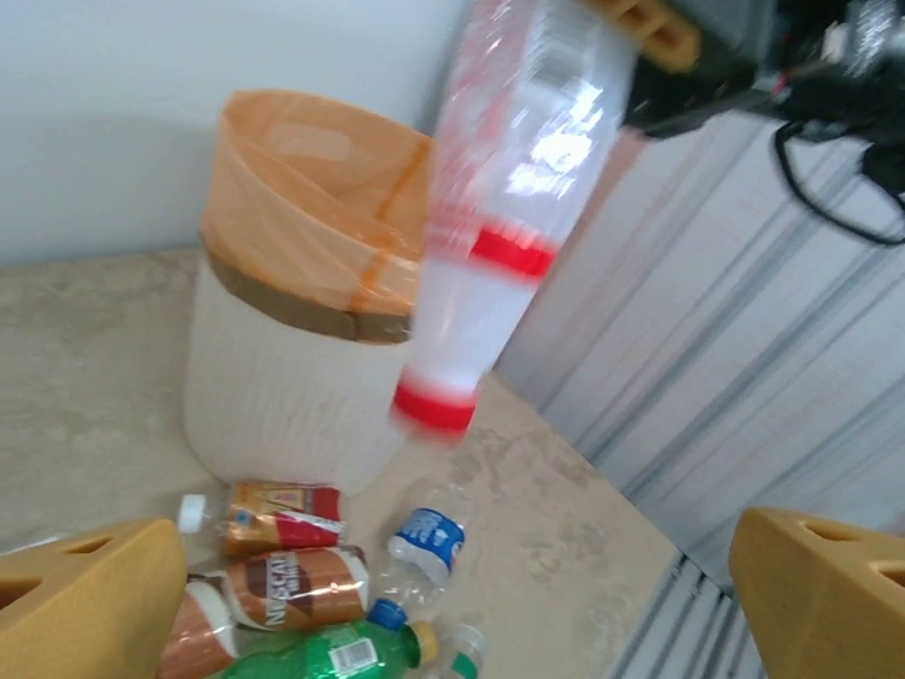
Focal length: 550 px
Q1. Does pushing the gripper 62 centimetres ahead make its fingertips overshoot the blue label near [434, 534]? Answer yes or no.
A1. yes

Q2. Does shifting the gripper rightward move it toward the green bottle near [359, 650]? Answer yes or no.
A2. no

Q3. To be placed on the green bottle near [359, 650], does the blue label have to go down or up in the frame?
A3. down

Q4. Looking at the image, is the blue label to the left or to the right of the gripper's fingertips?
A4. left

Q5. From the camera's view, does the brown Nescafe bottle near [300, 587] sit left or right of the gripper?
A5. left

